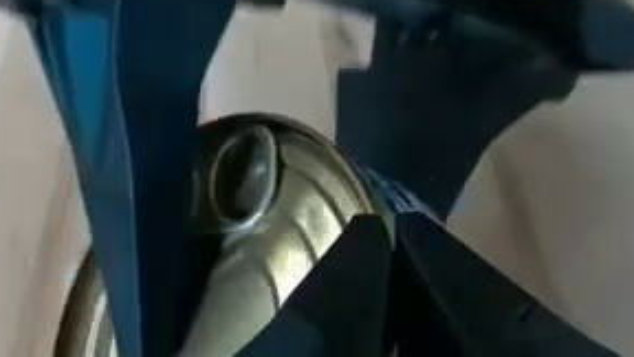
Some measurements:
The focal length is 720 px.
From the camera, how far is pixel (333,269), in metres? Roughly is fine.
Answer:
~0.08 metres
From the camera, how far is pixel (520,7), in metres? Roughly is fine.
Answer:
~0.17 metres
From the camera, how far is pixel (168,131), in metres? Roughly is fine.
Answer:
~0.12 metres
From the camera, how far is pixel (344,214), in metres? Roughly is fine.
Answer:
~0.12 metres
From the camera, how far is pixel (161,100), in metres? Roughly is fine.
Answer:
~0.12 metres
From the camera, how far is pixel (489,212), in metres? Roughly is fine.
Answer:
~0.20 metres
